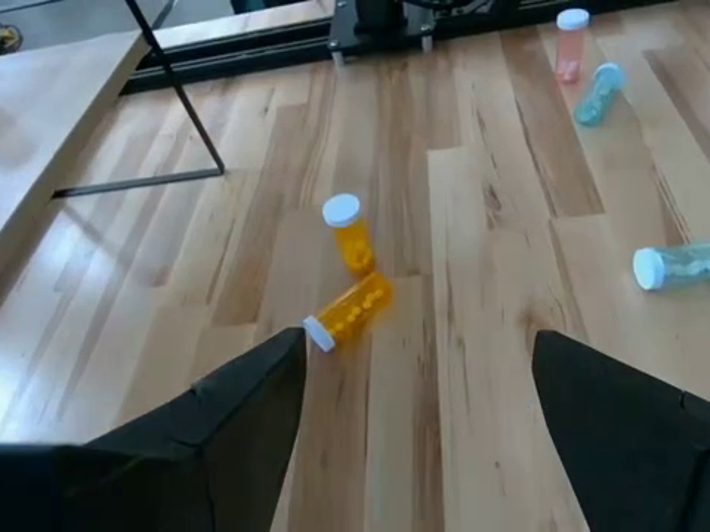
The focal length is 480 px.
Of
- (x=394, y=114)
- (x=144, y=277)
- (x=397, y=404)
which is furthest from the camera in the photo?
(x=394, y=114)

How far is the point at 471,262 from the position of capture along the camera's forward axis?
35.5 centimetres

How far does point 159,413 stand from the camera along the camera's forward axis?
0.223 feet

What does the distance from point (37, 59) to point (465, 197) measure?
36.2cm

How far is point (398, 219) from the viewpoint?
0.40 meters

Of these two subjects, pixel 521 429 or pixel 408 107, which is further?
pixel 408 107

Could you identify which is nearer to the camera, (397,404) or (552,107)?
(397,404)

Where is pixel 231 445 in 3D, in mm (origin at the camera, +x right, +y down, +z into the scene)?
(-16, 24, 65)

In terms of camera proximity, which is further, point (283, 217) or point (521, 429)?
point (283, 217)

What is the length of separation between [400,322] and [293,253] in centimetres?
11.8

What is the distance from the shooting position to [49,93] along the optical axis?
350 millimetres

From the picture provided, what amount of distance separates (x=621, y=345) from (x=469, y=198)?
16.8 cm

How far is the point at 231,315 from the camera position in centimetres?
37.8

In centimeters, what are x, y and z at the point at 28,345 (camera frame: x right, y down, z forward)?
(-26.7, 6.5, 40.8)

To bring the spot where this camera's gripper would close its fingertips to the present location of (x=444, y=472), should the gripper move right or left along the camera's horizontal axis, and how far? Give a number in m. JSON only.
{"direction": "right", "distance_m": 0.034}

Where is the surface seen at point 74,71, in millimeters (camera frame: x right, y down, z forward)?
(-206, -144, 367)

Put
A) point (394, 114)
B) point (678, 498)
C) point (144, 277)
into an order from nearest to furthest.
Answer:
point (678, 498) < point (144, 277) < point (394, 114)

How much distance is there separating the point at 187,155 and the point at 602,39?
47.1 cm

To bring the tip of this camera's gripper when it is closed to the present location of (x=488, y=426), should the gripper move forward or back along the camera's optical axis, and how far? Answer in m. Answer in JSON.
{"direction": "forward", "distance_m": 0.169}

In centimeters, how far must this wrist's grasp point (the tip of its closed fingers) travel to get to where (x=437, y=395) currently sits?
20.1

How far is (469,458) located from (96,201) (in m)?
0.46

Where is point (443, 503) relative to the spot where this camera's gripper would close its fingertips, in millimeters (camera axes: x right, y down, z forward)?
(31, 110, 149)

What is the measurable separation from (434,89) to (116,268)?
0.36m

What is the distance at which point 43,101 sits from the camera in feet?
1.13

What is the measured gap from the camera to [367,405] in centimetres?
30.4

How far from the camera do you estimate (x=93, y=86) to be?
341mm

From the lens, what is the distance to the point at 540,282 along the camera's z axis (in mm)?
330
